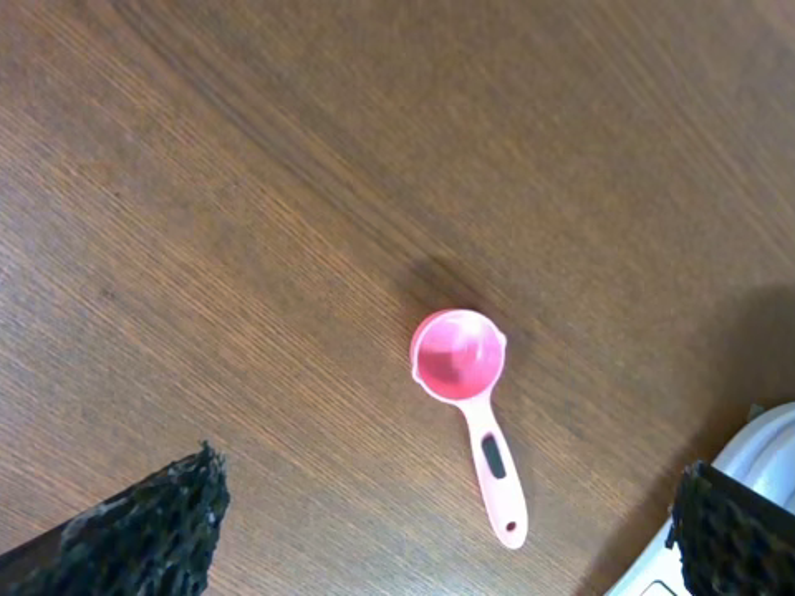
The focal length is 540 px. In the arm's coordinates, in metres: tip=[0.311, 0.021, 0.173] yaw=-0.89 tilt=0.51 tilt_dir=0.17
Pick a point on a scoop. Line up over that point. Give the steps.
Scoop: at (456, 341)
Spot straight below the gripper: (360, 358)
Offset right in the picture: about 0.050 m
Offset up in the picture: about 0.009 m
Picture right, in the arm's axes = (cos(yaw), sin(yaw)) = (cos(-0.89), sin(-0.89)) = (0.629, -0.777)
Picture up, in the arm's axes = (-sin(yaw), cos(yaw)) = (0.777, 0.629)
Move = offset right * picture right + offset up * picture up = 0.050 * (0.629, -0.777) + 0.009 * (0.777, 0.629) = (0.038, -0.033) m
Goal = tip + move = (0.311, 0.021) + (0.038, -0.033) = (0.349, -0.012) m
Length of the move = sqrt(0.038^2 + (-0.033)^2) = 0.050 m
Lined up before the move (within 0.02 m)? 0.050 >= 0.02, so no
